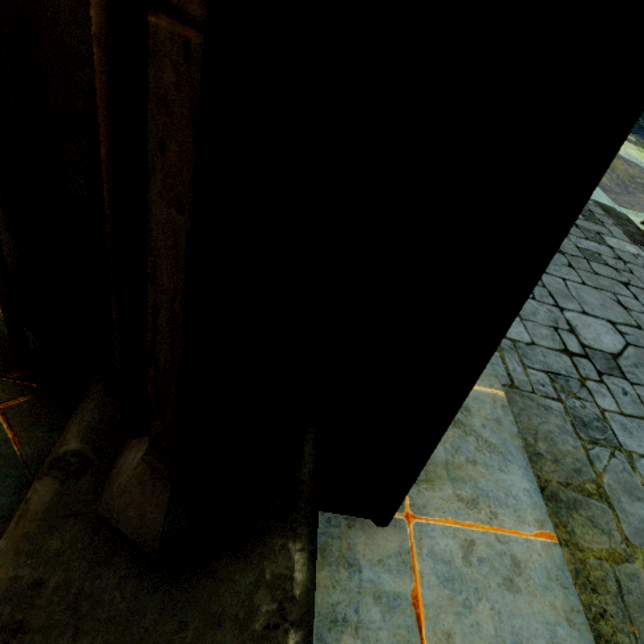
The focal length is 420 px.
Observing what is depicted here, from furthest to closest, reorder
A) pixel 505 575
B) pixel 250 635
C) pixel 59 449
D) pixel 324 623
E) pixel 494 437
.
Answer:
pixel 494 437 > pixel 505 575 > pixel 324 623 > pixel 59 449 > pixel 250 635

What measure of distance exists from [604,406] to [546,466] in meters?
1.29

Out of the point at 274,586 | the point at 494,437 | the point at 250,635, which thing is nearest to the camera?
the point at 250,635

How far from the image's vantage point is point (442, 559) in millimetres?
2040

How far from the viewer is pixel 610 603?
7.87ft

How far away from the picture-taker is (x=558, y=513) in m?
2.81

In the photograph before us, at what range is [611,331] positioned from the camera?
16.8ft

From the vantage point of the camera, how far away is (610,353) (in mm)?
4705

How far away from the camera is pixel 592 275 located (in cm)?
631

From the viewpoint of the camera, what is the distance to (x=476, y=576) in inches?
79.3

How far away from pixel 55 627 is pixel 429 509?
1.86m

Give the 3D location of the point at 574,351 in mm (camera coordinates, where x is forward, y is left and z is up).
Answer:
(4527, -2767, -340)

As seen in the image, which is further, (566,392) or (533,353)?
(533,353)

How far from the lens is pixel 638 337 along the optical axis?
5.20 metres

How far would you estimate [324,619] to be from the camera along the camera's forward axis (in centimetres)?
171

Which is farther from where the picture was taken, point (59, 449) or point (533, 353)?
point (533, 353)

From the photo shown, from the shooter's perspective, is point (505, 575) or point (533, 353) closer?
point (505, 575)

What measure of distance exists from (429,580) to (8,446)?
72.4 inches

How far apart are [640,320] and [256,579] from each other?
6.47 m

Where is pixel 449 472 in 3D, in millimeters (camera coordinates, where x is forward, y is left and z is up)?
(2471, -777, -917)

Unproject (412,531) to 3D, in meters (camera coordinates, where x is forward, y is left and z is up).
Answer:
(2.11, -0.48, -1.10)

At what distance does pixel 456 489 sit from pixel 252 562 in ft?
5.67

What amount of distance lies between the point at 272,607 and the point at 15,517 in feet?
2.07
